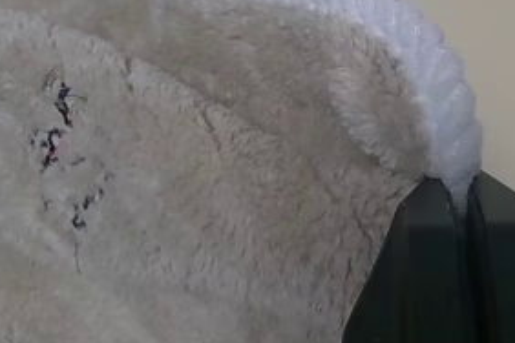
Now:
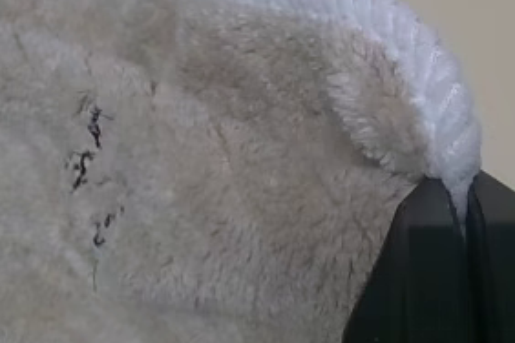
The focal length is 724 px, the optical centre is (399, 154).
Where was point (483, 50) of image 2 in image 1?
[471, 10]
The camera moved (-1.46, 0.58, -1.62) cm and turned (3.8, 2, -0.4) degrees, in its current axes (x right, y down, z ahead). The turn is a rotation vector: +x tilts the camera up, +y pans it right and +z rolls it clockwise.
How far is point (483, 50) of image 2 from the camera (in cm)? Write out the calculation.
Same point in image 1: (471, 10)
Lens distortion: small
With the camera's turn undone = (471, 10) rotated by (-3.8, -2, 0.4) degrees = (446, 60)
Parallax in x = 446 − 483 = -37 px
Pixels from centre = 446 − 399 = 47 px
Depth = (focal length × move right − pixels from centre × move ahead) ÷ parallax = (724 × (-1.46) − 47 × (-1.62)) ÷ (-37) = (-1057.04 − (-76.14)) ÷ (-37) = -980.9 ÷ (-37) = 26.5 cm
